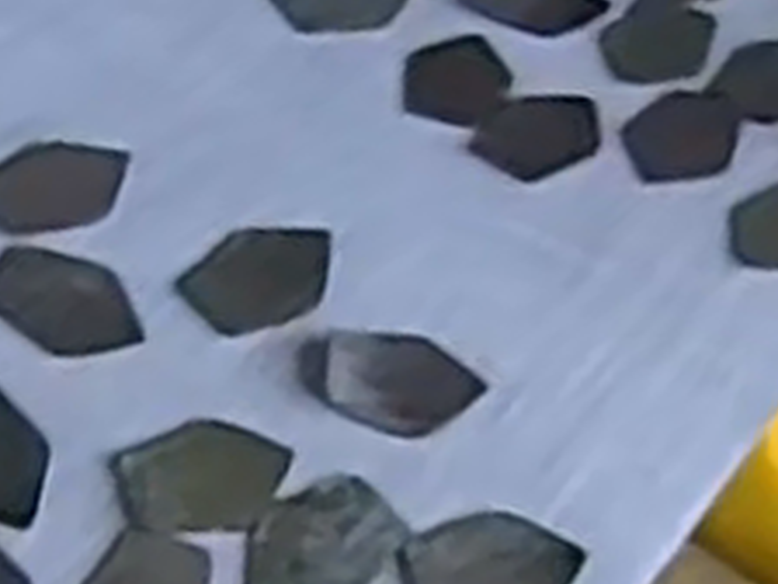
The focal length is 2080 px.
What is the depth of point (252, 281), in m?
0.70
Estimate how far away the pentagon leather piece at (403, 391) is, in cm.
67.7
